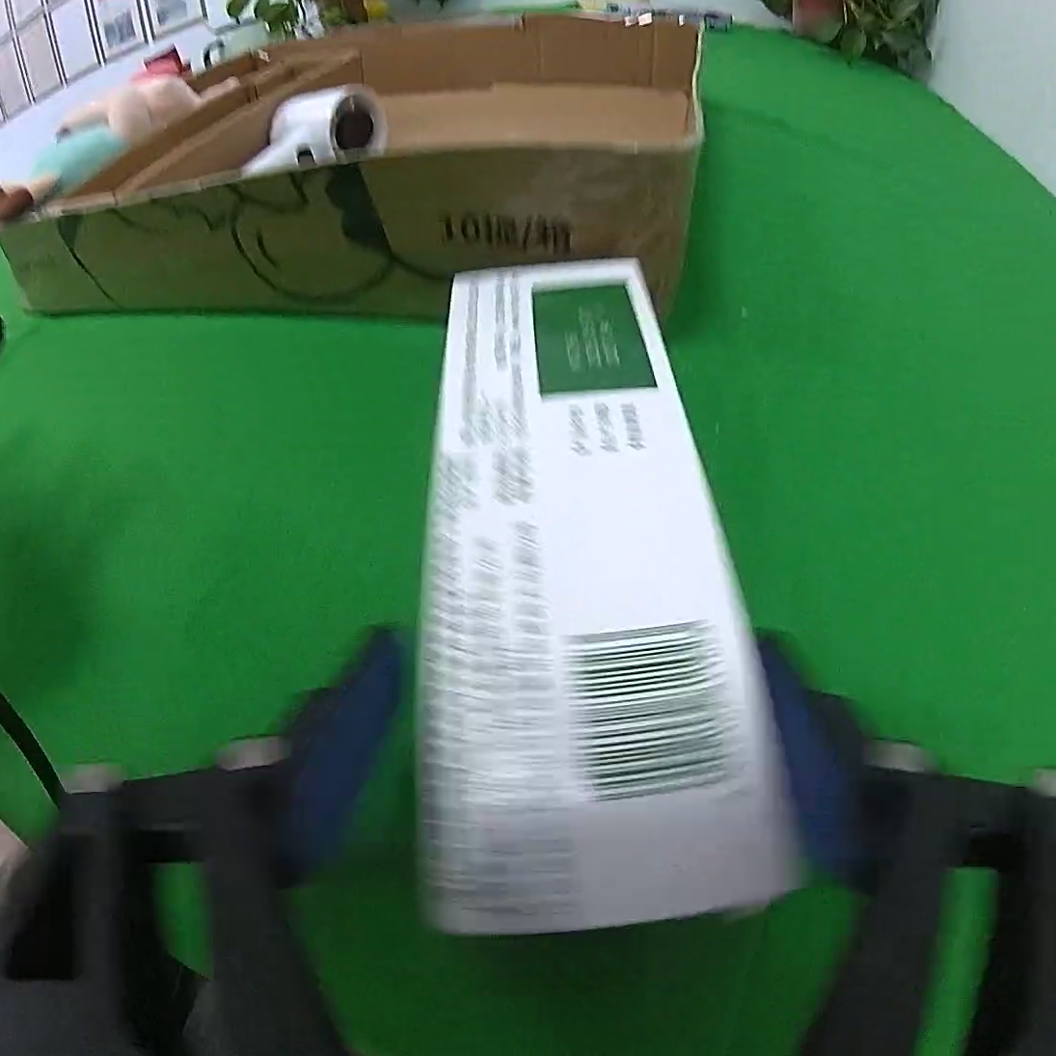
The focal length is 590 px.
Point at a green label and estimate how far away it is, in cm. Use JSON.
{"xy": [587, 328], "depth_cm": 14.8}
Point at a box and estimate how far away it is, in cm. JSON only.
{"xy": [598, 745], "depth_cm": 8.7}
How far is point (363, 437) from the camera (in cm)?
17.5
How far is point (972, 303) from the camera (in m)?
0.238
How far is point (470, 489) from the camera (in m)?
0.118
